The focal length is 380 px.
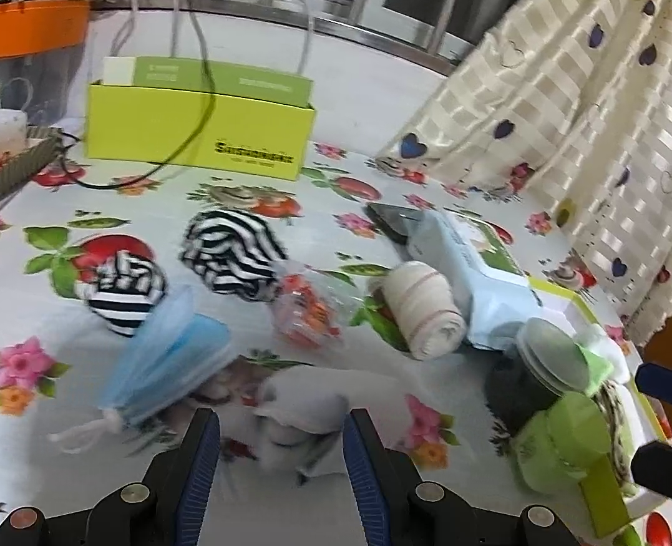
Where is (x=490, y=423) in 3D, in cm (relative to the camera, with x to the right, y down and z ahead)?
(11.5, 10.3, 24.7)

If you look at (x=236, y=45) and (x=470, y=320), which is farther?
(x=236, y=45)

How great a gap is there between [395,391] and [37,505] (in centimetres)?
19.1

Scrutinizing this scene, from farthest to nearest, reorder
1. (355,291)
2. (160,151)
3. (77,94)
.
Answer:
(77,94) > (160,151) > (355,291)

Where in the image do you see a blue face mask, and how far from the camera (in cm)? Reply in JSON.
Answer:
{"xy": [168, 359], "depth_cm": 17.2}

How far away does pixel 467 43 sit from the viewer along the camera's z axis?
1.982ft

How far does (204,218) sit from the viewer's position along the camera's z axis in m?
0.25

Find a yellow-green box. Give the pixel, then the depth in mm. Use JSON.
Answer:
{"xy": [199, 122], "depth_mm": 396}

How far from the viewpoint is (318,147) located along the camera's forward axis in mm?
617

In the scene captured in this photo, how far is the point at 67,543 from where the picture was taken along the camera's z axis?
5.0 centimetres

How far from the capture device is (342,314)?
0.27m

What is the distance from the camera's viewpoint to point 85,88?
49.3 centimetres

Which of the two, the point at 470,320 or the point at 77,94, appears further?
the point at 77,94

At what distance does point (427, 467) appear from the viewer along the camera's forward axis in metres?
0.20

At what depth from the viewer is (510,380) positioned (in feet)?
0.81

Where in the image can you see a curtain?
(624, 91)

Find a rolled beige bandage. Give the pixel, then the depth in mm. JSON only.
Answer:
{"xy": [424, 309], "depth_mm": 262}

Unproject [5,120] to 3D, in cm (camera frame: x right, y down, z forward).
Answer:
(-37.1, -20.1, 29.9)

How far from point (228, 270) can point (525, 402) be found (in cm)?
22.9

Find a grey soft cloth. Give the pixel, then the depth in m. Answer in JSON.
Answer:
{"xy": [312, 422], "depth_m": 0.157}

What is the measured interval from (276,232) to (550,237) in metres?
0.48

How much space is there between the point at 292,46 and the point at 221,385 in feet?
1.76
